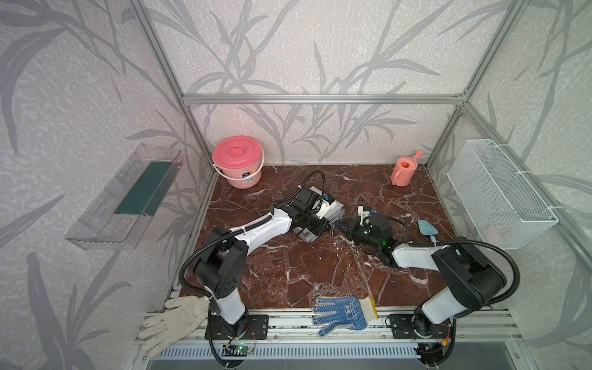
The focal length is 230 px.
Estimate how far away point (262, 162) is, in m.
1.082
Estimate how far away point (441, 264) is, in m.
0.482
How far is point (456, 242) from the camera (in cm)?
51.1
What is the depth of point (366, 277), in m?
0.858
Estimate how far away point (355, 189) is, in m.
1.140
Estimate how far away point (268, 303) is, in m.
0.802
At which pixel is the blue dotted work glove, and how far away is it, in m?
(349, 313), 0.776 m
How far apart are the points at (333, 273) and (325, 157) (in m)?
0.617
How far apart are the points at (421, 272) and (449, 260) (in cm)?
45.3
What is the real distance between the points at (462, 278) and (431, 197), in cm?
70.9
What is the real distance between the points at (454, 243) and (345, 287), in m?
0.453
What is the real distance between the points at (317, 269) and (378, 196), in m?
0.464
